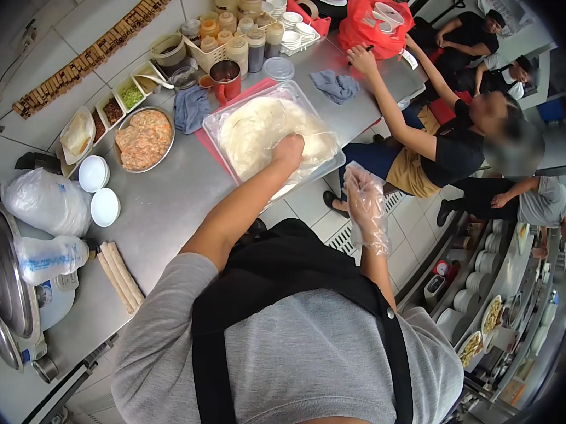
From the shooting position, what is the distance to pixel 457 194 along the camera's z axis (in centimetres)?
161.3

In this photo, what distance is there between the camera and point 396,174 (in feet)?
3.143

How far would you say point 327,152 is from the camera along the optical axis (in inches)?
22.66

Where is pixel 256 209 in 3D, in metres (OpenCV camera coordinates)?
(-0.049, -0.004, 0.397)

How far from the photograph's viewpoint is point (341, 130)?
25.16 inches

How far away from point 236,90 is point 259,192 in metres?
0.362

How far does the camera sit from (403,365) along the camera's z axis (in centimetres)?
15.3

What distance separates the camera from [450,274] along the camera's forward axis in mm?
1210

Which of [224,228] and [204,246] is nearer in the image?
[204,246]

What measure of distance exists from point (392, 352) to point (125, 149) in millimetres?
640

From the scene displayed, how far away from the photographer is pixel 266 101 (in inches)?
21.77

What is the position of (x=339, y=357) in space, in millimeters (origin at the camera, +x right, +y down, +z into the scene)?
(52, 127, 155)

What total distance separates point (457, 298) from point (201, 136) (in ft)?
5.599

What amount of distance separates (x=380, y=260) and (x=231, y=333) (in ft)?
1.034

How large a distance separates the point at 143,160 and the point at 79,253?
1.036ft

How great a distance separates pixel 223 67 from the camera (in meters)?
0.468

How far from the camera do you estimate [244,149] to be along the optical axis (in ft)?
1.783

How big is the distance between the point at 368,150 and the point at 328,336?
5.345 ft

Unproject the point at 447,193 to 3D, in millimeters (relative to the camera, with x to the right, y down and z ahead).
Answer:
(1612, -180, 1665)
